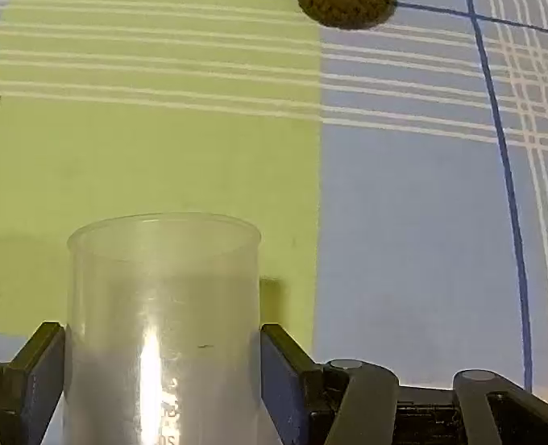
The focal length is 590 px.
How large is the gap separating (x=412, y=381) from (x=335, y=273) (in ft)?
0.145

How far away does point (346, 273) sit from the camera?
0.201m

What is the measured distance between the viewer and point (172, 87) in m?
0.234

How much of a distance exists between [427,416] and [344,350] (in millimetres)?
99

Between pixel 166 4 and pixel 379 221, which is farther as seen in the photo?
pixel 166 4

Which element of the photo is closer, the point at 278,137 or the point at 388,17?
the point at 278,137

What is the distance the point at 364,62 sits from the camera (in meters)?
0.248

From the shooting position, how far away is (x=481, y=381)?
0.293 ft

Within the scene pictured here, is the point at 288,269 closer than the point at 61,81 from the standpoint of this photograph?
Yes

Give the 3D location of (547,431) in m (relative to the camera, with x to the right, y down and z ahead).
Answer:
(0.041, 0.030, 0.077)

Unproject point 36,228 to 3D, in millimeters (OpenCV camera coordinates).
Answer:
(-82, 3, 199)

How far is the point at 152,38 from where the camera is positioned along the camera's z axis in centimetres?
24.6

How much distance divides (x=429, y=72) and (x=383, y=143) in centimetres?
4.7

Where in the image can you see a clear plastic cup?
[162, 344]

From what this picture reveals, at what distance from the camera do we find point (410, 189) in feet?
0.720

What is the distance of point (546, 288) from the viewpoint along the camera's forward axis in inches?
8.02

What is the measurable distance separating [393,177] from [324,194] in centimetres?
2.8

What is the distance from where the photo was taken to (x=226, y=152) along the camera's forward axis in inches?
8.68
